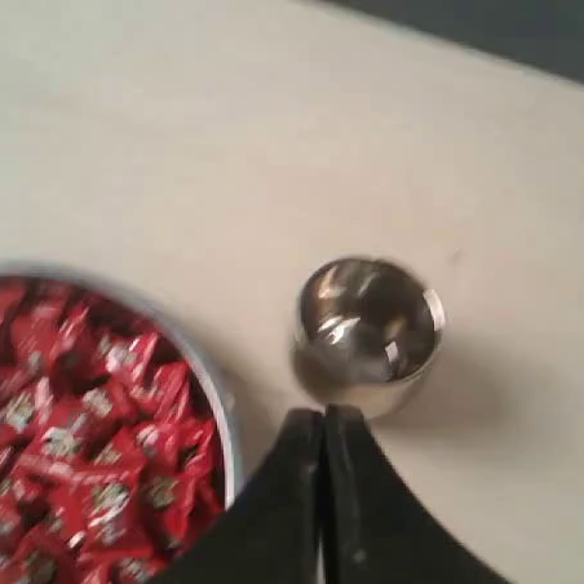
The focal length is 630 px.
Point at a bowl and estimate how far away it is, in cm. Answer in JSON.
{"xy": [371, 322], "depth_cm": 34.0}
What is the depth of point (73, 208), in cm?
38.7
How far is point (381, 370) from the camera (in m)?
0.336
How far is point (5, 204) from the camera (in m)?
0.384
